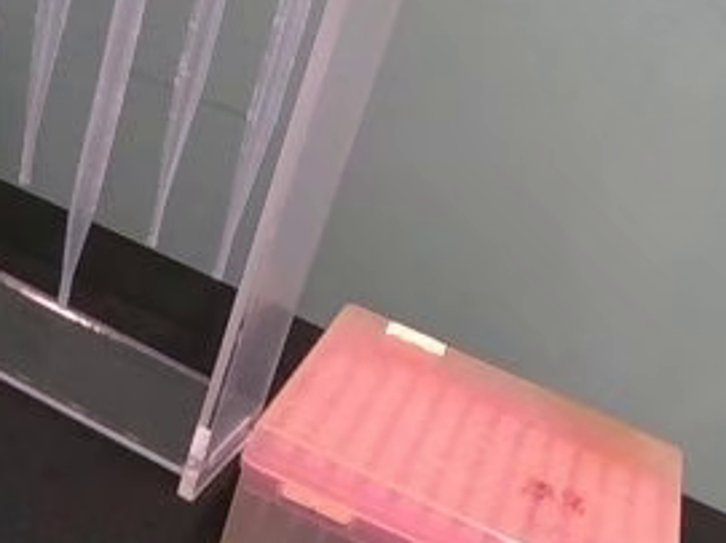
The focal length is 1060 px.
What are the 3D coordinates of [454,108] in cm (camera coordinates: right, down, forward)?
(5.6, -10.2, 66.6)

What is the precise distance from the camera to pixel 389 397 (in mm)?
296

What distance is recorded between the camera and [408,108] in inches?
26.66

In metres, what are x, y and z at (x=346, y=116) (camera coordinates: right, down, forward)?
(-0.004, -0.041, 0.280)

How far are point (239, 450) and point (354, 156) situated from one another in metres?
0.398

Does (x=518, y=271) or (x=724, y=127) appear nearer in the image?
(x=724, y=127)

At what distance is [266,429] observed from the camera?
268 millimetres

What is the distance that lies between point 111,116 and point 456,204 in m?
0.402

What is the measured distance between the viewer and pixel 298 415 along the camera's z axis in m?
0.276

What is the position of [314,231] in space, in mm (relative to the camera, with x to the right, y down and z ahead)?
(-14, -11, 299)

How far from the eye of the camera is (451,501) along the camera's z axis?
26.3 centimetres

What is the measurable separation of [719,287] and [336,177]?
0.421m

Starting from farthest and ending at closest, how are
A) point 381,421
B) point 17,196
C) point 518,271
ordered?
1. point 518,271
2. point 17,196
3. point 381,421

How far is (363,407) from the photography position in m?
0.289

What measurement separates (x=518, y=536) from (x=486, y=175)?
17.10 inches

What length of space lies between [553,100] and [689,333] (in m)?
0.169

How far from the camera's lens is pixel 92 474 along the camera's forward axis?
308 mm

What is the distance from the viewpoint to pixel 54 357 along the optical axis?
1.135 ft

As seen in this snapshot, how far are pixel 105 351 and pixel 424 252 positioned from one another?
0.372 meters

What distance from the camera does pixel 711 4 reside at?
599mm

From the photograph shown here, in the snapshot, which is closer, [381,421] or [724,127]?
[381,421]

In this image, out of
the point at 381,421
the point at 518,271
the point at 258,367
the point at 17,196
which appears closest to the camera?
the point at 381,421

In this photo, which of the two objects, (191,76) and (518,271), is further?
(518,271)
